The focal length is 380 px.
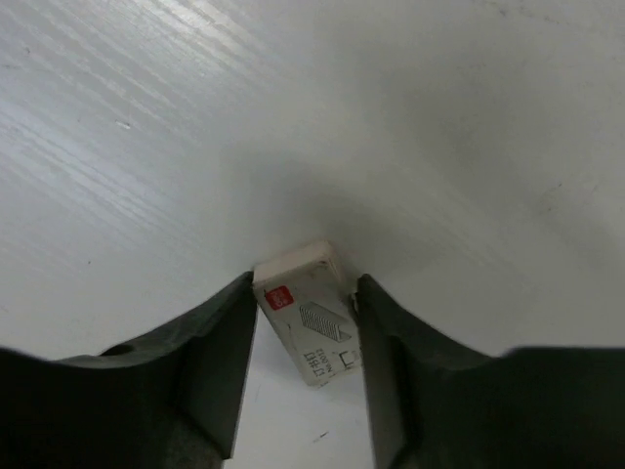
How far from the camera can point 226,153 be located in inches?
5.03

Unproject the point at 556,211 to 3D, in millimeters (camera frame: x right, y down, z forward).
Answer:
(87, -7, 140)

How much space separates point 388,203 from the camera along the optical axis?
137 mm

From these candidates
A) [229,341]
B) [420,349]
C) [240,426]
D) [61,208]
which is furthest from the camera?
[240,426]

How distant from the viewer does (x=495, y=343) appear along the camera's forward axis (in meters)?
0.166

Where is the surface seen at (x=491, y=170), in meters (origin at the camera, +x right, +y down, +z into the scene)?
(0.059, -0.021, 0.133)

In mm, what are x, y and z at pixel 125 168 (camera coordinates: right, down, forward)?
(-66, -21, 129)

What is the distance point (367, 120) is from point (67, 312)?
140mm

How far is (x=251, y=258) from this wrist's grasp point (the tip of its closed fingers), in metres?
0.023

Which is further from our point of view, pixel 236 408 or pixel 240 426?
pixel 240 426

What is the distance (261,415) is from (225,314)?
0.104m

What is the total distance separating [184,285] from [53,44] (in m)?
0.089

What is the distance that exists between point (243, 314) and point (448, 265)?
3.13 inches

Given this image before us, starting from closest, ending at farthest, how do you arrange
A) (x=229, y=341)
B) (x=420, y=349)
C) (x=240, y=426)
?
(x=420, y=349) < (x=229, y=341) < (x=240, y=426)

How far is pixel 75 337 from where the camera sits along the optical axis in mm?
159

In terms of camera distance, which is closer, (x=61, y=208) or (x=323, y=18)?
(x=323, y=18)

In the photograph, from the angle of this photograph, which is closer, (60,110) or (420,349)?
(420,349)

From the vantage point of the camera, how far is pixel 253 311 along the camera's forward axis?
139 mm

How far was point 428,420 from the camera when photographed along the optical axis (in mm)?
56

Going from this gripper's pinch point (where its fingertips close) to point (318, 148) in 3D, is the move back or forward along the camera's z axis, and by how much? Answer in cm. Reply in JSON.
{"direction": "back", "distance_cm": 2.1}

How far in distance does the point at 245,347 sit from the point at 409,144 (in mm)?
87

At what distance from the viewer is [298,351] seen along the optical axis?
145mm

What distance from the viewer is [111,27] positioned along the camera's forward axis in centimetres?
11.1

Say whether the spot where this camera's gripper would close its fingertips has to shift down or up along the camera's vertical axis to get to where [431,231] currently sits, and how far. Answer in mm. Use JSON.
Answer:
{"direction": "up", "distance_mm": 19}

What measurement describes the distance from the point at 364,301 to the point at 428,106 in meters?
0.066

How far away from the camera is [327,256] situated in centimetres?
13.1

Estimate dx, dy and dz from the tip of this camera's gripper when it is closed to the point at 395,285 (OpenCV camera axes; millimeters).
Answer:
(36, 2, 3)
